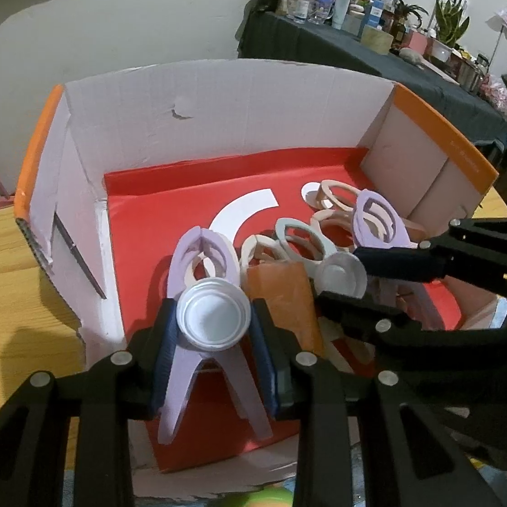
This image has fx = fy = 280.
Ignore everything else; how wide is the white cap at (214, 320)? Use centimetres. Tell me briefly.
The width of the white cap at (214, 320) is 3.3 centimetres.

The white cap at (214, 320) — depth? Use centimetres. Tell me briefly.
The white cap at (214, 320) sits 11.8 centimetres from the camera.

